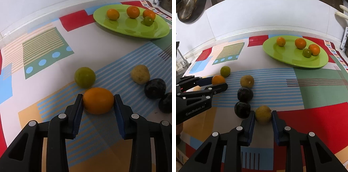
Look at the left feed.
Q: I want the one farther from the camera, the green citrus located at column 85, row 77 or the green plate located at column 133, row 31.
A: the green plate
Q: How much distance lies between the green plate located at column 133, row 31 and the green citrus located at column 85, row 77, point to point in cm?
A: 16.1 cm
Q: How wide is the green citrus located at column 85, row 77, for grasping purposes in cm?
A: 2.8 cm
